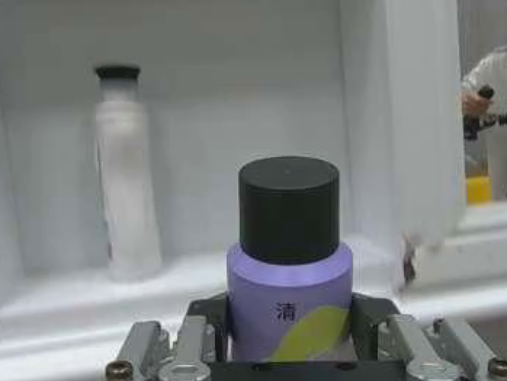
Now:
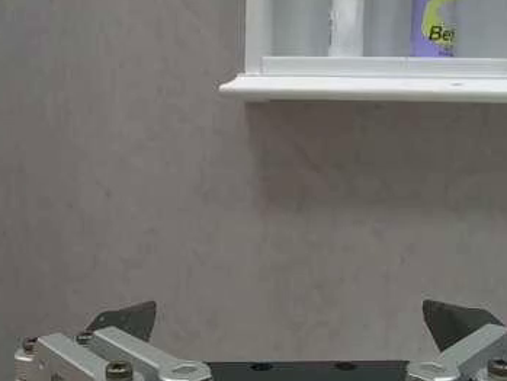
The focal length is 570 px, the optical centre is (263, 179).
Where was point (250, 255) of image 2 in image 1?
out of view
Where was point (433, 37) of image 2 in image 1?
hidden
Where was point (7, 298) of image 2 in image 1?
out of view
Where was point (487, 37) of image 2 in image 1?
hidden
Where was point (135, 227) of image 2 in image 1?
out of view
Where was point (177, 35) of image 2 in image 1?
out of view
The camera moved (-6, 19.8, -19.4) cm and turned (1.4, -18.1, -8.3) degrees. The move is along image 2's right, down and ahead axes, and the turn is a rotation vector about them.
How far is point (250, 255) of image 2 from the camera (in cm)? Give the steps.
Match in image 1: out of view, so can't triangulate
Depth by eye ~ 68.9 cm
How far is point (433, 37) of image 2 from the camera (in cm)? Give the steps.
Match in image 1: hidden, so can't triangulate
Depth by eye ~ 58.2 cm
